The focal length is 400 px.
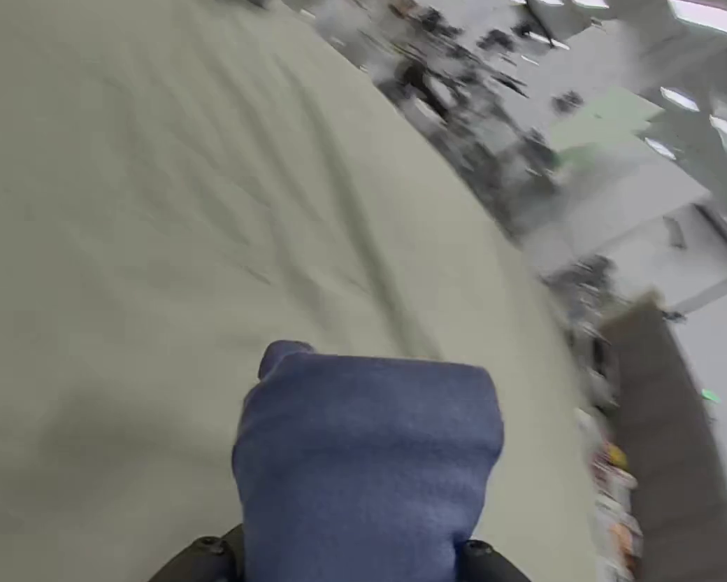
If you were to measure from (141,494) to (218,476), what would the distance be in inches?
1.85

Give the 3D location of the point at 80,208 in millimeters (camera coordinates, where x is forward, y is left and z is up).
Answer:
(217, 183, 62)

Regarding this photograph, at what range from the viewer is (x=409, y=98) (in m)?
3.76

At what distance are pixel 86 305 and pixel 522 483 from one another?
0.53m

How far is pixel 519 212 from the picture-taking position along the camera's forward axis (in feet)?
13.80

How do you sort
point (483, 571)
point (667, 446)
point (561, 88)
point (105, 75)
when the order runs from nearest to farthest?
point (483, 571) → point (105, 75) → point (667, 446) → point (561, 88)

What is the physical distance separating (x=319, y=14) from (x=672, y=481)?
4807mm

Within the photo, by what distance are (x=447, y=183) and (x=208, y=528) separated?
0.95 metres

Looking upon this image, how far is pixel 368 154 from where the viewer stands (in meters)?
0.65

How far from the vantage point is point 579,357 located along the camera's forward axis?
115.3cm

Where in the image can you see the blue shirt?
[361, 517]

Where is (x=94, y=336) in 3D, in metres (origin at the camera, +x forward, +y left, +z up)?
(0.187, 0.149, -0.020)

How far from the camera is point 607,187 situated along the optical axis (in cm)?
325.4

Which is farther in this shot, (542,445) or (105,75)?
(542,445)

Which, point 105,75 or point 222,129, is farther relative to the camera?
point 222,129

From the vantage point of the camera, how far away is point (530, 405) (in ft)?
2.05

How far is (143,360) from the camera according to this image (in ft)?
0.66

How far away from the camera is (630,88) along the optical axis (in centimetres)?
481.9
